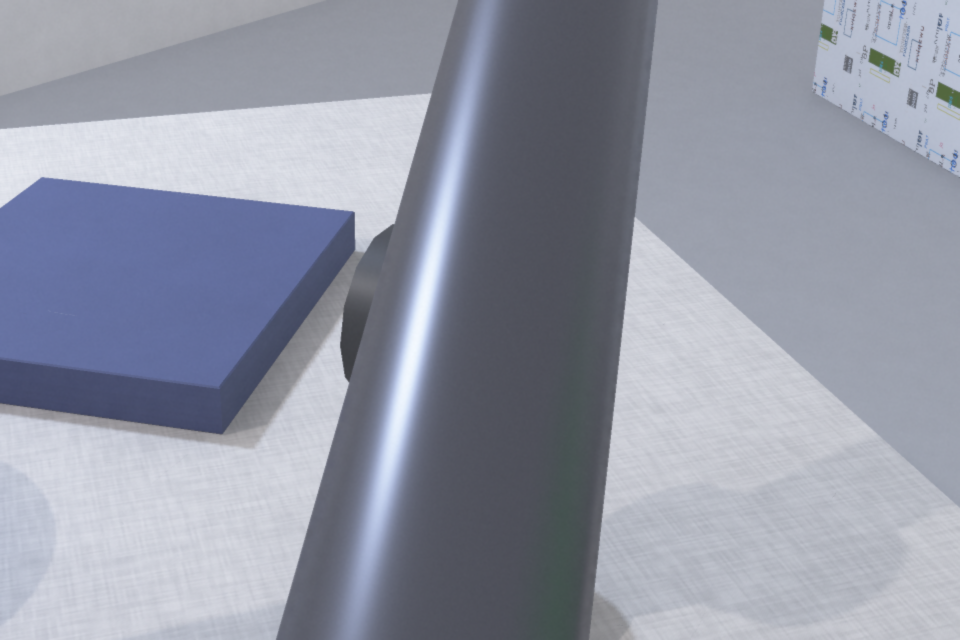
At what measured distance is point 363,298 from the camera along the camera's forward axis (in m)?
0.497

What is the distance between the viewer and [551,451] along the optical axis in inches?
9.26

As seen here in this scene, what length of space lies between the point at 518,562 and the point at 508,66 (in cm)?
12.3

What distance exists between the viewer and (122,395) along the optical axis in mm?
686

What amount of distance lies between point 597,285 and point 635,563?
35.3cm

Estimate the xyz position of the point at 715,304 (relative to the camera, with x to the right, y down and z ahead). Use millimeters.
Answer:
(134, -9, 824)

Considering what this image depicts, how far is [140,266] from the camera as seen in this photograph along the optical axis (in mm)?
787

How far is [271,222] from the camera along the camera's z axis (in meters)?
0.845

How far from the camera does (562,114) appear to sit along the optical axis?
0.961ft

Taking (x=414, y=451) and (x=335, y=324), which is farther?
(x=335, y=324)

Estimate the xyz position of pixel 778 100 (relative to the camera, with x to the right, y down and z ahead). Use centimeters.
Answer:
(71.9, -52.9, 348.7)

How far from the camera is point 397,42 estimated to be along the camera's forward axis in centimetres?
383.6

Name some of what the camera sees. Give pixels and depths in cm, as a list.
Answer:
- box (155, 298): 75.2 cm

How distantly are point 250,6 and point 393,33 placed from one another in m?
0.403

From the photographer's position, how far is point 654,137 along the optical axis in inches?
127.08

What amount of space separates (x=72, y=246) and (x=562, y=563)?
634 mm

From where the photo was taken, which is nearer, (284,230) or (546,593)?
(546,593)

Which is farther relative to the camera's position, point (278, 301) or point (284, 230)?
point (284, 230)
